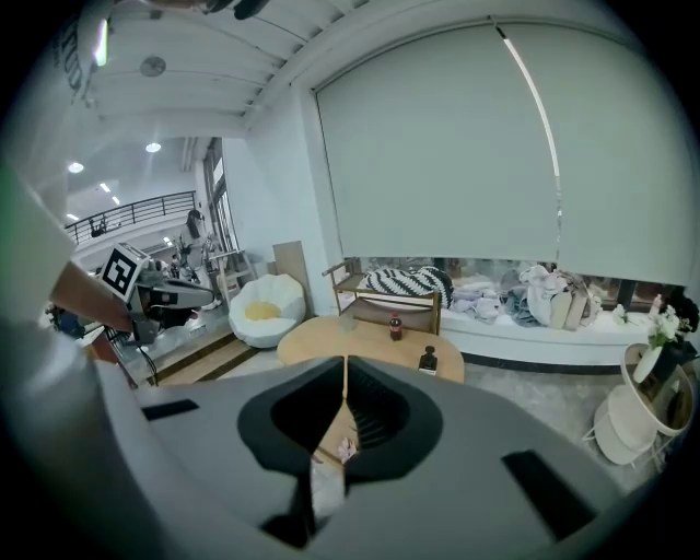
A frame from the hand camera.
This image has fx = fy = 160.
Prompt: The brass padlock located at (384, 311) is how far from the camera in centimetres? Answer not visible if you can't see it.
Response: not visible

